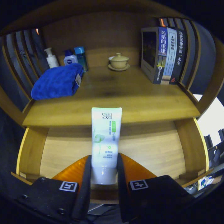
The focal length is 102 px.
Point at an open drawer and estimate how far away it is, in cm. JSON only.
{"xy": [151, 149], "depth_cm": 29.4}
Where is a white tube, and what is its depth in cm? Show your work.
Location: (105, 140)
Opposite edges: (91, 146), (118, 146)
Size in pixels = 118 - 91 = 27 px
Physical size ~ 3.5 cm
Distance from the camera = focal length * physical size / size in pixels = 102 * 3.5 / 27 = 13.2 cm
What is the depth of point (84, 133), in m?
0.36
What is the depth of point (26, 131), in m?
0.26
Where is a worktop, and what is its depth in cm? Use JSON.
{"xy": [120, 93], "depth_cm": 29.4}
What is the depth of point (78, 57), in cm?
36.0
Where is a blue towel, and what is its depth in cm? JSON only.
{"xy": [57, 81], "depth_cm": 29.0}
